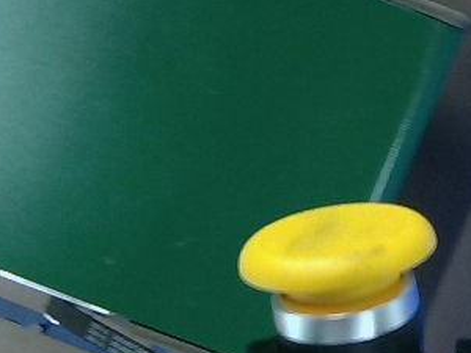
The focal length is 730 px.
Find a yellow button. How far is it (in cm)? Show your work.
Pixel: (335, 254)
Endpoints: (238, 264), (434, 248)
Apparent span = √((434 - 238)² + (264 - 248)²) = 197 px
Physical span ≈ 4.2 cm
Depth = focal length · physical span / apparent span = 730 · 4.2 / 197 = 15.6 cm
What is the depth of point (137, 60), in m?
0.279
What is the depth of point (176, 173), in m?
0.282
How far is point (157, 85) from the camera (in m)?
0.279
